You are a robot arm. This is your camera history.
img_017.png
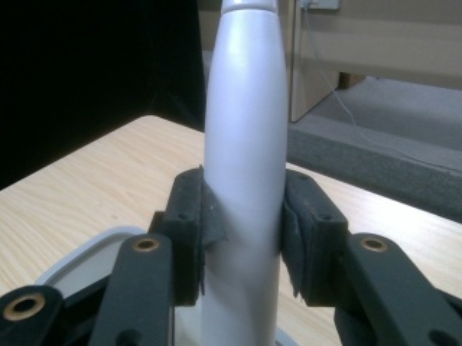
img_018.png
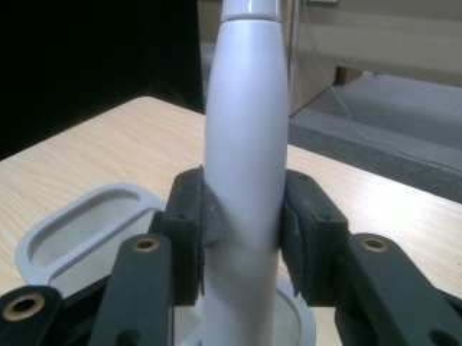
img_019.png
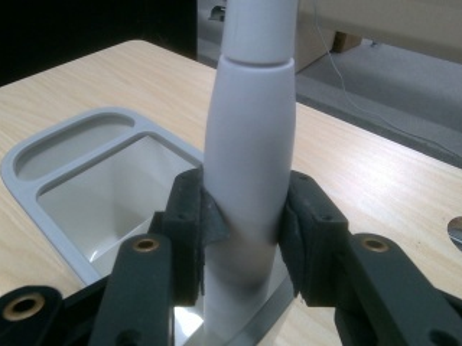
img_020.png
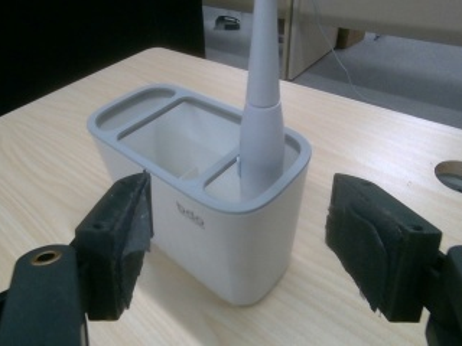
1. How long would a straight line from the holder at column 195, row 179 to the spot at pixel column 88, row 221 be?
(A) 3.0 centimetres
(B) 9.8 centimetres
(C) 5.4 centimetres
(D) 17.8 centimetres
(B) 9.8 centimetres
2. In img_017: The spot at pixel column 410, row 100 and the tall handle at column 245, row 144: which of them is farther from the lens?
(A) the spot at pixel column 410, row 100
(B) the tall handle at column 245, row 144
(A) the spot at pixel column 410, row 100
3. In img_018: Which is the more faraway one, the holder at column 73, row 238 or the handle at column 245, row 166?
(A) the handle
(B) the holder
(B) the holder
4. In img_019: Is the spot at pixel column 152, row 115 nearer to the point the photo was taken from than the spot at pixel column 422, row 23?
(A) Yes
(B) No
(A) Yes
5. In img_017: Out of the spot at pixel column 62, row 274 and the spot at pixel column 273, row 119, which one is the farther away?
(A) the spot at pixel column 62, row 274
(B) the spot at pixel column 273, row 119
(A) the spot at pixel column 62, row 274
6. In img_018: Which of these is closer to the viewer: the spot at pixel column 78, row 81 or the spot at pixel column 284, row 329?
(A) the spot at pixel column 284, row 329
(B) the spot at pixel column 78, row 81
(A) the spot at pixel column 284, row 329
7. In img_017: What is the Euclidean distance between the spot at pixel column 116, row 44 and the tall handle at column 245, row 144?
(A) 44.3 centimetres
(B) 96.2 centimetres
(B) 96.2 centimetres
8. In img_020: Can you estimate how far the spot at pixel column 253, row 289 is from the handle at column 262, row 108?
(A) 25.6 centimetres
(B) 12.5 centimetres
(B) 12.5 centimetres
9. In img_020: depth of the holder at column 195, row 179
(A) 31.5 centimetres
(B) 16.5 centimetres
(B) 16.5 centimetres
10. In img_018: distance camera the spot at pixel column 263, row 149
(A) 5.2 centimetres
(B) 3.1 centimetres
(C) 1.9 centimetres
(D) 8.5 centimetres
(D) 8.5 centimetres
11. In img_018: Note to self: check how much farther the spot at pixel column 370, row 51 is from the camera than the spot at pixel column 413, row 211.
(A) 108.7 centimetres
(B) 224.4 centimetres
(A) 108.7 centimetres
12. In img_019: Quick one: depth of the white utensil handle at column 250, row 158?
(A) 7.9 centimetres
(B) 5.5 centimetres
(A) 7.9 centimetres
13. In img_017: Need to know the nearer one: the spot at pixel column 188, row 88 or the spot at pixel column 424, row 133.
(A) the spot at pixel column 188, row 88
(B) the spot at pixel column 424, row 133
(A) the spot at pixel column 188, row 88
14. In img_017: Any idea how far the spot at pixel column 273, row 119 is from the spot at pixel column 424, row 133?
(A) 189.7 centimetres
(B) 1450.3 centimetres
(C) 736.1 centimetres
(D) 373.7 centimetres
(A) 189.7 centimetres
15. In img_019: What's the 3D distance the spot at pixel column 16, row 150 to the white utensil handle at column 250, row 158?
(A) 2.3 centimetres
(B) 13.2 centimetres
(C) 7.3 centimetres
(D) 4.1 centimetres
(B) 13.2 centimetres
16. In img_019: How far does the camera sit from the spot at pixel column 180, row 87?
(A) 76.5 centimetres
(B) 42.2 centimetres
(B) 42.2 centimetres
